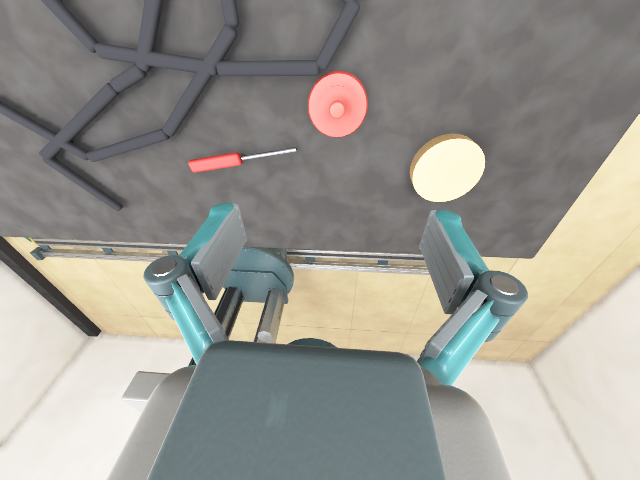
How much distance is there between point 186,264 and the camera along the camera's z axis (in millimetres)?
98

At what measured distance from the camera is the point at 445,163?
0.368m

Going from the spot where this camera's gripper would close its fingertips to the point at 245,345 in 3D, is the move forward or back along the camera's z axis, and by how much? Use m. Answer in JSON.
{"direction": "back", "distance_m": 0.100}

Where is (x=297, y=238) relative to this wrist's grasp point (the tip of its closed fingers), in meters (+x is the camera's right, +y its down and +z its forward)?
(-0.052, 0.005, 0.374)

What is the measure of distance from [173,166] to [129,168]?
0.268 feet

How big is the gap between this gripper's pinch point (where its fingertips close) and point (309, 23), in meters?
0.294

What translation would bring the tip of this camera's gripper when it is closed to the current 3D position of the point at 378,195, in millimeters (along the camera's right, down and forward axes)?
(94, -68, 298)

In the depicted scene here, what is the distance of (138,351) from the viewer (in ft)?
7.567

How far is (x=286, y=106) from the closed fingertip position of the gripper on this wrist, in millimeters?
288

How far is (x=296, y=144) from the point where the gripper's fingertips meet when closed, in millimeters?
291

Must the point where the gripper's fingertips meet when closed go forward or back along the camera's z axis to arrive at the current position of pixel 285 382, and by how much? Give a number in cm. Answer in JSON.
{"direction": "back", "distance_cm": 10.4}

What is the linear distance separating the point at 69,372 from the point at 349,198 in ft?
10.009

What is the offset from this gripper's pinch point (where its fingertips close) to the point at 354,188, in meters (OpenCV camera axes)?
(0.052, -0.079, 0.293)

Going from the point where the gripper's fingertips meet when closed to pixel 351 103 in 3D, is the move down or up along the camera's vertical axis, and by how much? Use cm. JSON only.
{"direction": "up", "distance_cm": 17.4}

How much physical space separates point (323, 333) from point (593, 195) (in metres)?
1.859

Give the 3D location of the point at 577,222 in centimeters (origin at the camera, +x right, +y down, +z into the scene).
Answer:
(129.5, -8.8, 127.2)

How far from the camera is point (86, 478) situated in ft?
5.429

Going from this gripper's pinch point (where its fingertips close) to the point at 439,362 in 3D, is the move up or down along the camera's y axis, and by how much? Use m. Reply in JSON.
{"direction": "down", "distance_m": 0.044}

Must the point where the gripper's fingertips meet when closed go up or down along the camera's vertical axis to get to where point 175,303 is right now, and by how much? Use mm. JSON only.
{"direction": "down", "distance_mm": 31}

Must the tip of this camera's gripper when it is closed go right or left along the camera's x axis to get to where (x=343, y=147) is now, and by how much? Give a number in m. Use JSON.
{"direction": "right", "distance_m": 0.030}
